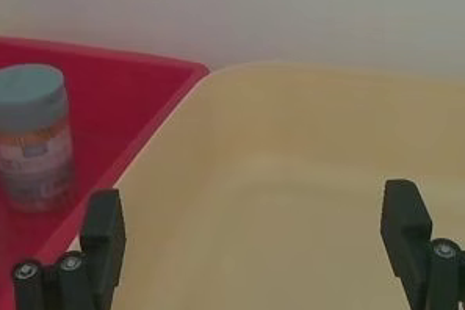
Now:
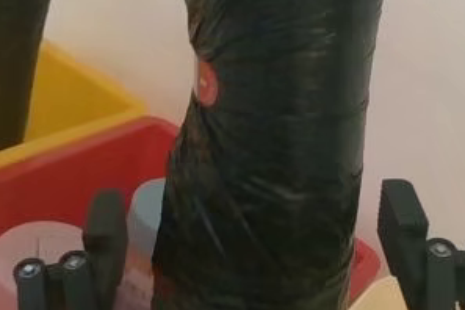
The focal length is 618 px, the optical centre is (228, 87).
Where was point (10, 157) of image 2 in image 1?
out of view
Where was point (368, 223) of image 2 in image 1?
[200, 52]
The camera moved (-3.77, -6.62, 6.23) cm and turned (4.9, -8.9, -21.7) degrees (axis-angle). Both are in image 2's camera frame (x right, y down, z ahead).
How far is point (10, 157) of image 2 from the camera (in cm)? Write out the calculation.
Match in image 1: out of view, so can't triangulate
Depth: about 32.9 cm
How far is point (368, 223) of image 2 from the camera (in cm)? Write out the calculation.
Match in image 1: (200, 52)
Lens distortion: small
Corrected for the turn = (200, 52) rotated by (-4.9, 8.9, 21.7) degrees = (299, 114)
Parallax in y = 114 - 223 = -109 px
Pixels from centre = 114 - 87 = 27 px
Depth = (focal length * move down - pixels from centre * move ahead) / parallax = (618 * (-6.62) - 27 * 6.23) / (-109) = (-4091.16 - 168.21) / (-109) = -4259.37 / (-109) = 39.1 cm
